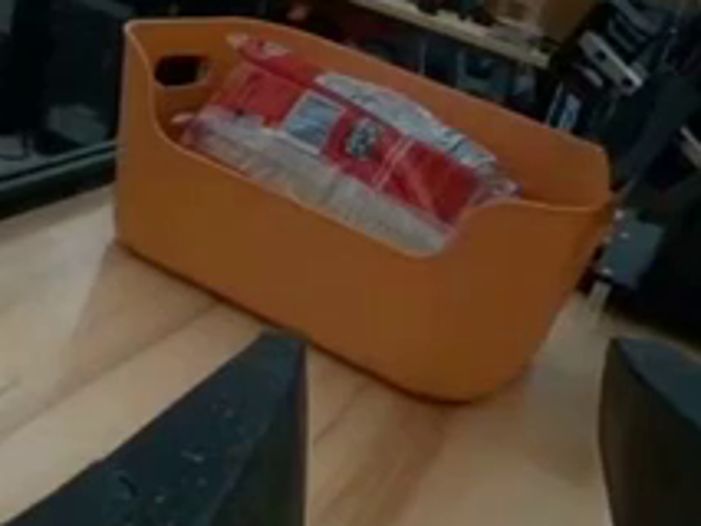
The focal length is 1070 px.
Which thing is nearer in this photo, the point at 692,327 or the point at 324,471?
the point at 324,471

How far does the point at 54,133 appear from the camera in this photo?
336.9 centimetres

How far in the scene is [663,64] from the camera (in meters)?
0.555

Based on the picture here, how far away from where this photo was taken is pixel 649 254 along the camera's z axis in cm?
76.8

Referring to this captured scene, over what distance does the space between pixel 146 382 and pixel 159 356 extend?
27 millimetres

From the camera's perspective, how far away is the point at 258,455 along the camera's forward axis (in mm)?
79

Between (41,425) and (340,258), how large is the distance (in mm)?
169

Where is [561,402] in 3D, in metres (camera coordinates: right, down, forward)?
(0.116, 0.076, 0.590)

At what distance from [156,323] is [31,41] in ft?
9.772

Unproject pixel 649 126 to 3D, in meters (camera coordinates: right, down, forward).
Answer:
(0.151, -0.069, 0.533)

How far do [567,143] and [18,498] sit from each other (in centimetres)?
35.0

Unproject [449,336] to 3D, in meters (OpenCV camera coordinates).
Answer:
(0.049, 0.036, 0.529)

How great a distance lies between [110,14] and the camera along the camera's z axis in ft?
10.526

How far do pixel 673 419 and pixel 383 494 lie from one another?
0.382 meters

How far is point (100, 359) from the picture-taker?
493 mm

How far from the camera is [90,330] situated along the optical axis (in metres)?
0.516

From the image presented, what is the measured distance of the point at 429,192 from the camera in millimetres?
552

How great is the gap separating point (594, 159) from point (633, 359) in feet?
1.638

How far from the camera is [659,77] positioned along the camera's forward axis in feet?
1.782
